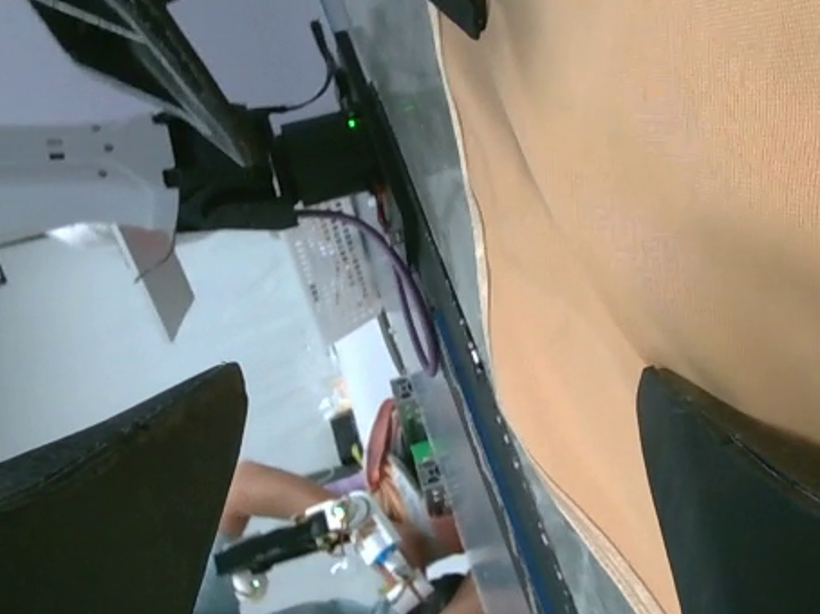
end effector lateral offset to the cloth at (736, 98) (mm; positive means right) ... +43
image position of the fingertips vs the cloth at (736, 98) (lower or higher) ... lower
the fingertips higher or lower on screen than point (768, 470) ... higher
